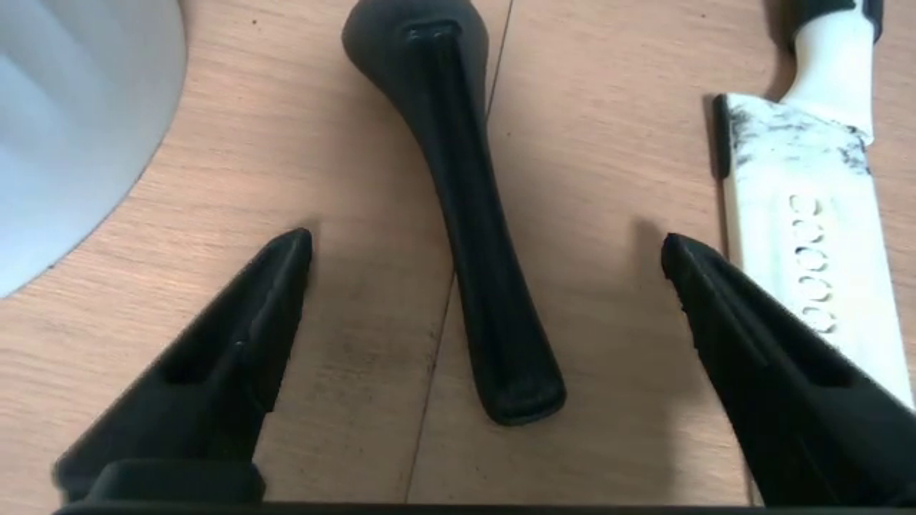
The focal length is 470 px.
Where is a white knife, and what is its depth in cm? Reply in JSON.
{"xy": [823, 215], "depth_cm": 14.4}
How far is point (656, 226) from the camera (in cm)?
14.9
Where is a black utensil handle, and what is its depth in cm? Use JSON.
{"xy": [465, 215], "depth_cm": 13.2}
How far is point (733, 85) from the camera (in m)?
0.16
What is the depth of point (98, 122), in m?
0.12
